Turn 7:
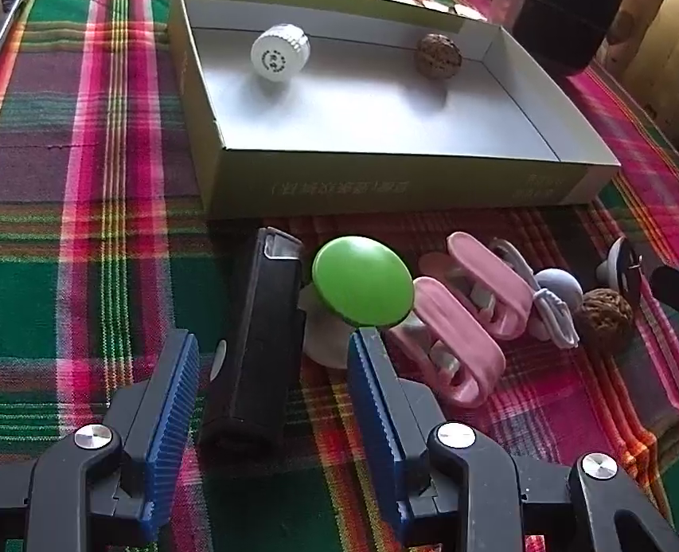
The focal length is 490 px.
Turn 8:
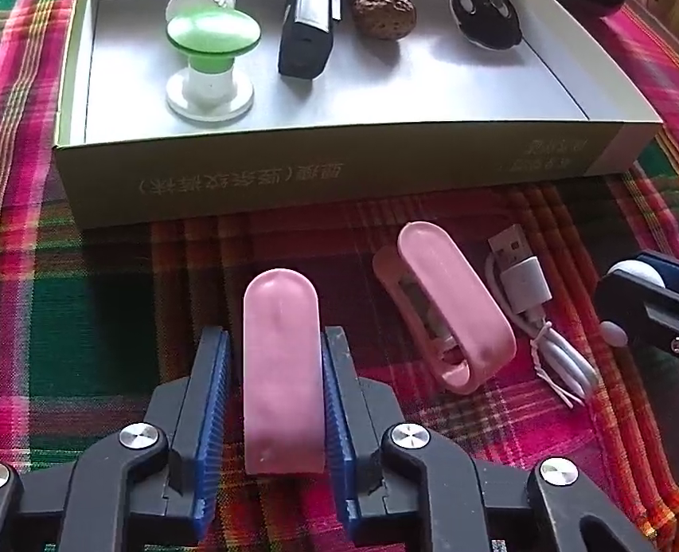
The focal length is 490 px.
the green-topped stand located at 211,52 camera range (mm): 141
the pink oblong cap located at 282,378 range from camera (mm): 105
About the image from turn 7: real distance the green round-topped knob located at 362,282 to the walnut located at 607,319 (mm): 126
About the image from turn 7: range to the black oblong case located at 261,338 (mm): 131
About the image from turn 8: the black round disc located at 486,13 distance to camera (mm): 227
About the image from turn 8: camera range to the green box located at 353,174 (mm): 147
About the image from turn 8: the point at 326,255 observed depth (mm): 151
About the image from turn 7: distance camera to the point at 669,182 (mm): 374
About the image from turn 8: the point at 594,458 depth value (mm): 136
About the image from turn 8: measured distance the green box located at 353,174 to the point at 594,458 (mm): 121
